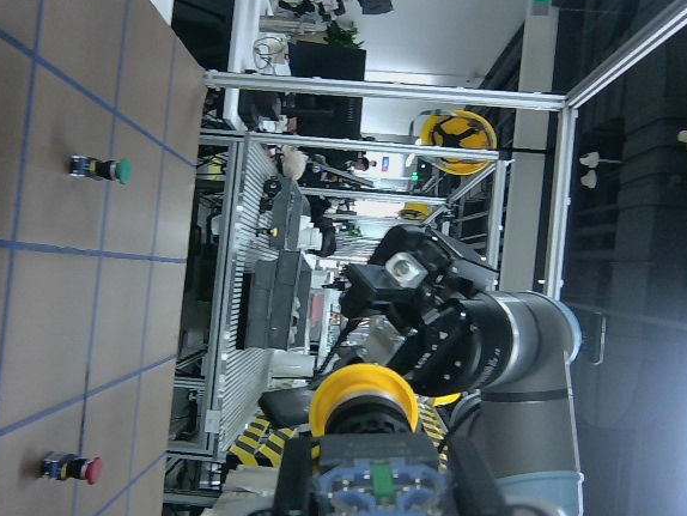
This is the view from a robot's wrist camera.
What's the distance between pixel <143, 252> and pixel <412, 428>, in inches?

Approximately 40.7 in.

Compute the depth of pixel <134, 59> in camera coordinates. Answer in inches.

Approximately 40.0 in.

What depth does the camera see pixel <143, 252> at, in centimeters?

Approximately 113.2 cm.

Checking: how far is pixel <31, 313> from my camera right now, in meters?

Approximately 0.750 m.

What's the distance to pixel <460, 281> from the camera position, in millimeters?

Approximately 344 mm.

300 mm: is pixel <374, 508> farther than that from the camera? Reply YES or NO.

NO.

